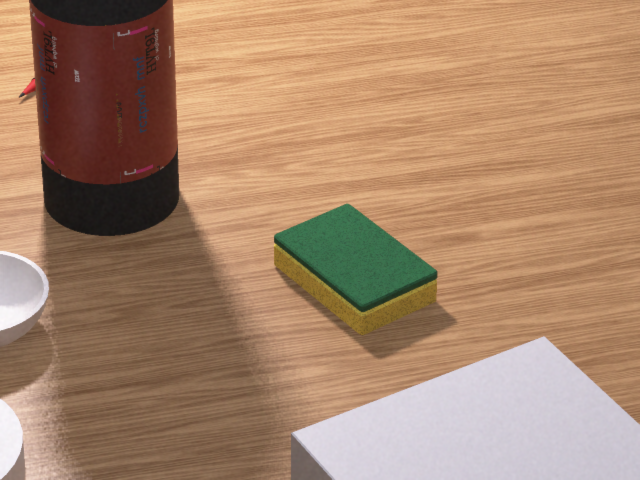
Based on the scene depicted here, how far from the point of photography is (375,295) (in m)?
1.465

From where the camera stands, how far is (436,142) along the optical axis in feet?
5.392

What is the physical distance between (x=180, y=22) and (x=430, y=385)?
52.8 centimetres

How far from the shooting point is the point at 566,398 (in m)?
1.316

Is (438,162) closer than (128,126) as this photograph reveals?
No

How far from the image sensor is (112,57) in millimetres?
1477

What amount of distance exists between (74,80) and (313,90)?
0.252 metres

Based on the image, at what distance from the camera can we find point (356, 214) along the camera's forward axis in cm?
153.3

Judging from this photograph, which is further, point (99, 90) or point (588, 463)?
point (99, 90)

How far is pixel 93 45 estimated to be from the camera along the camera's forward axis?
147.1cm

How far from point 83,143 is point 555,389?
0.363 m

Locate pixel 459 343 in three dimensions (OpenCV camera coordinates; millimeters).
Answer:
(84, 62, 1467)

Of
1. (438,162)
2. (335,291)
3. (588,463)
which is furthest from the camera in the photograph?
(438,162)

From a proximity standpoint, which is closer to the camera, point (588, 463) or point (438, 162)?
point (588, 463)

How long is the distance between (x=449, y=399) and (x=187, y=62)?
48.8cm

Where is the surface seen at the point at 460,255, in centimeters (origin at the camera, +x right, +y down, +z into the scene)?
(8.8, 1.0, 154.0)

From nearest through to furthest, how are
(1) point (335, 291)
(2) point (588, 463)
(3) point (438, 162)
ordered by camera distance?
1. (2) point (588, 463)
2. (1) point (335, 291)
3. (3) point (438, 162)

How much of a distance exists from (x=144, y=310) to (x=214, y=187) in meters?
0.138

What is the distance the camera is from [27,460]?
54.29 inches

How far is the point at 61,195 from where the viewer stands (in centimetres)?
154.9

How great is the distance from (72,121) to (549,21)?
0.423 meters

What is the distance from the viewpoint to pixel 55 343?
146.5cm

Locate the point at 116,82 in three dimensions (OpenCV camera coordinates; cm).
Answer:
(-12.4, -9.6, 148.8)
